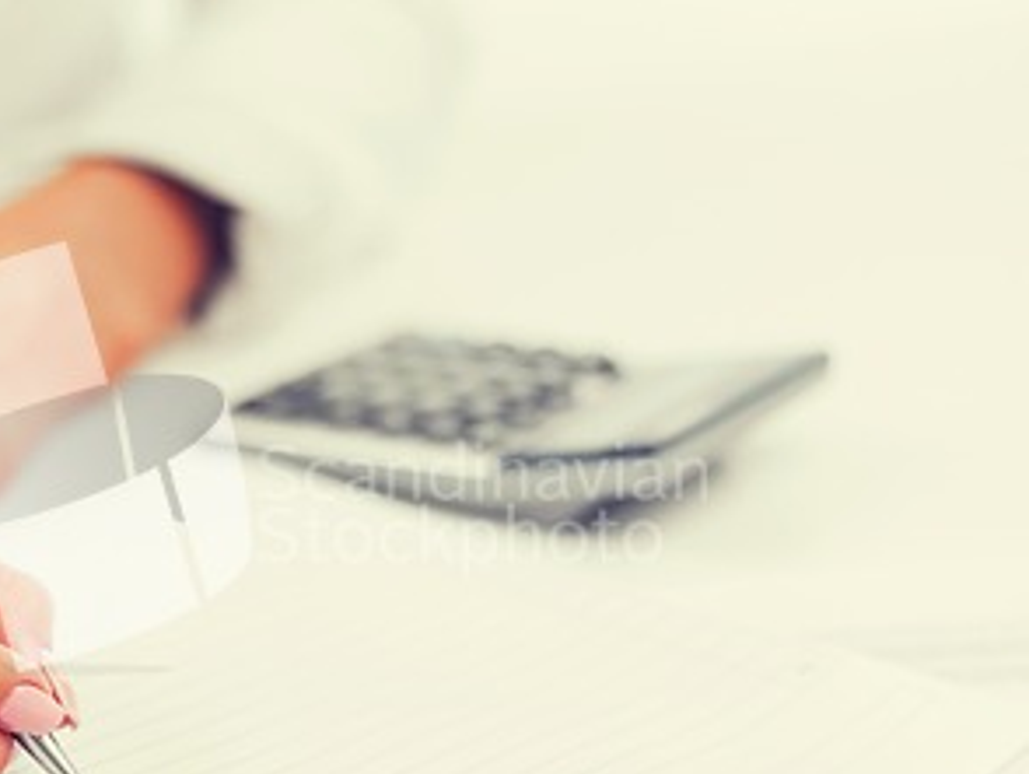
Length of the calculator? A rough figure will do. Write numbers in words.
Fourteen centimetres
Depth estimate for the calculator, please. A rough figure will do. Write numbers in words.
Seventy-five centimetres
